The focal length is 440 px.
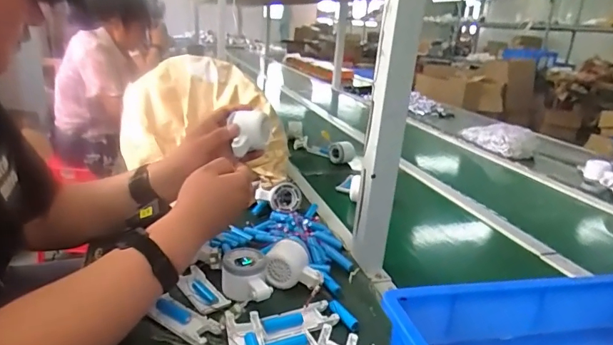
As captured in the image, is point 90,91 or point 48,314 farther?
point 90,91

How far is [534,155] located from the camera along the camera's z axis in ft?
4.50

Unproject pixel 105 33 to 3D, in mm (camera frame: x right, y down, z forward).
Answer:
(-746, -515, 1598)

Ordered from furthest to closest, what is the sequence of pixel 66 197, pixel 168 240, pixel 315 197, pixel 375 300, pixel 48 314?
pixel 315 197
pixel 66 197
pixel 375 300
pixel 168 240
pixel 48 314

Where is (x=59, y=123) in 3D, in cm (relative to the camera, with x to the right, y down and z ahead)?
(-97.5, -19.3, 169.6)

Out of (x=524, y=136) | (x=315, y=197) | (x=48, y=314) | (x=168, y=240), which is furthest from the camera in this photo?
(x=524, y=136)

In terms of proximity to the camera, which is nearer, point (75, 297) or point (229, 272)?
point (75, 297)

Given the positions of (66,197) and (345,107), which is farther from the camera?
(345,107)

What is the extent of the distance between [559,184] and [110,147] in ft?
4.97

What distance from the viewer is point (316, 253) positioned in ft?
2.23

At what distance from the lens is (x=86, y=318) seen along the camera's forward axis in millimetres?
444

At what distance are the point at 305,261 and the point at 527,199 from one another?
1068 millimetres

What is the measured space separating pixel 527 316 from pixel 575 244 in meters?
0.94

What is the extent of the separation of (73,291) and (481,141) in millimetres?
1268

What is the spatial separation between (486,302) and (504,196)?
40.92 inches

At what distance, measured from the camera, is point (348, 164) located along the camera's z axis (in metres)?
1.17

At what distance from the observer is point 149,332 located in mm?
515

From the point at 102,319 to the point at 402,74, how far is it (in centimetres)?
46.6

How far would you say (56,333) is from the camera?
0.43 m

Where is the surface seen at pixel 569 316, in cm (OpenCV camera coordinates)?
(32.9, 18.0, 56.3)

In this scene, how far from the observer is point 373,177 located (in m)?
0.63

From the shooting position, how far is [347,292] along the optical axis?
0.62 meters

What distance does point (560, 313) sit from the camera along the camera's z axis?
558mm
